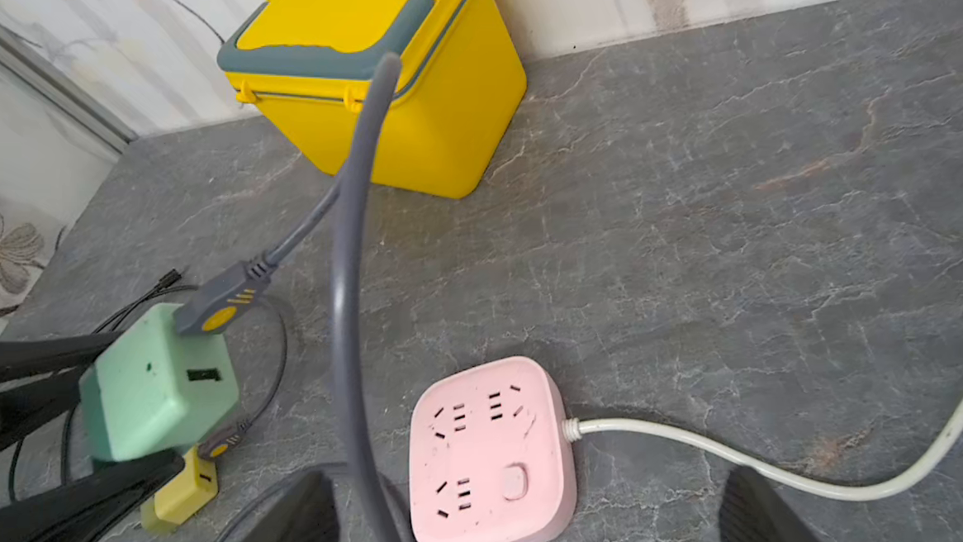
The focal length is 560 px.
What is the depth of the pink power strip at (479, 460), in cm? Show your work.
Physical span: about 10.1 cm
Edge pixels: (409, 472), (569, 446)
Span in the image = sqrt((569 - 409)^2 + (472 - 446)^2) = 162 px
Depth = focal length * physical span / span in the image = 560 * 10.1 / 162 = 34.9 cm
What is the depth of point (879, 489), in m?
0.276
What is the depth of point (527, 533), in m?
0.299
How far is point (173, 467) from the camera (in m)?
0.187
